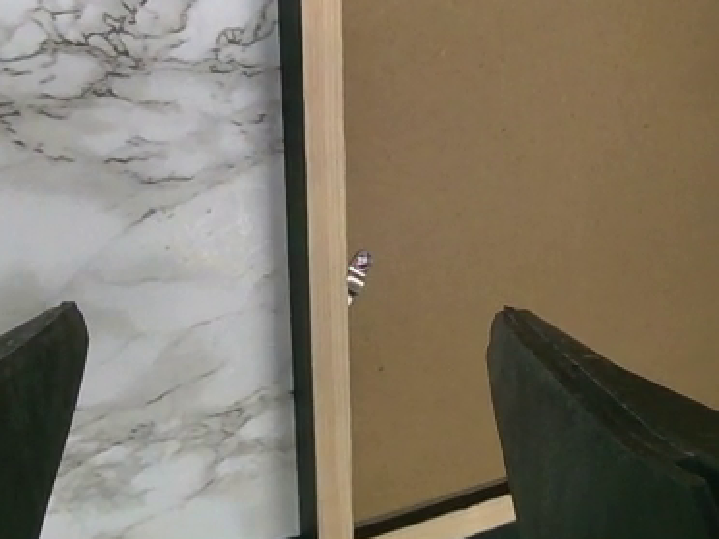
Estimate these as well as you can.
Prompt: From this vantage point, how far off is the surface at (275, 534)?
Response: about 31.5 centimeters

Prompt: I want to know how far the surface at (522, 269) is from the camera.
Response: about 32.4 centimeters

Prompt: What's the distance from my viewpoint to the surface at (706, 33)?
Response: about 32.7 centimeters

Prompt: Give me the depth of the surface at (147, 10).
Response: about 23.4 centimeters

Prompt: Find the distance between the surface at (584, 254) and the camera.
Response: about 33.6 centimeters

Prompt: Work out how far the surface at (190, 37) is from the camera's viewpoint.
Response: about 24.3 centimeters

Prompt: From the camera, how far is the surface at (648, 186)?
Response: about 34.0 centimeters

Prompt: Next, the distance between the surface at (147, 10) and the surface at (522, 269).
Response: about 18.3 centimeters

